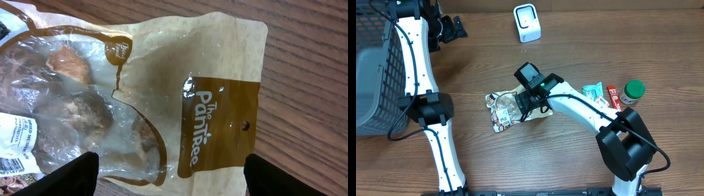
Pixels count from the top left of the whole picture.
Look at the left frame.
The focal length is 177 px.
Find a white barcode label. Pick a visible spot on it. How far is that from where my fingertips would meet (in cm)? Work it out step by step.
Where the fingertips would meet: pixel (172, 162), depth ≈ 9.5 cm
White barcode label: pixel (13, 144), depth ≈ 12.8 cm
Forward = object depth - fingertip depth = 12.8 - 9.5 = 3.3 cm
Right of the fingertips ≈ -11.6 cm
Down from the fingertips ≈ 0.0 cm
Distance = √(forward² + right² + down²) = √(3.3² + (-11.6)² + 0.0²) = 12.1 cm
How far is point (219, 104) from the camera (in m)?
0.13
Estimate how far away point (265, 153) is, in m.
0.14
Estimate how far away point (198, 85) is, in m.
0.13
